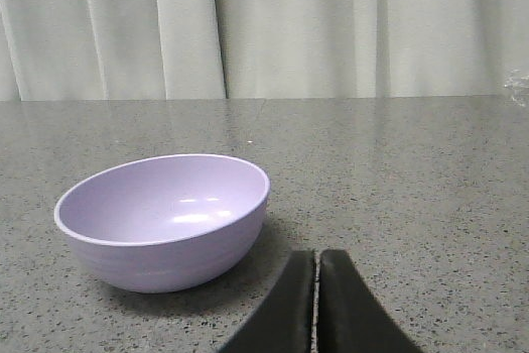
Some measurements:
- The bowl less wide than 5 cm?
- no
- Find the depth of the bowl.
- about 37 cm
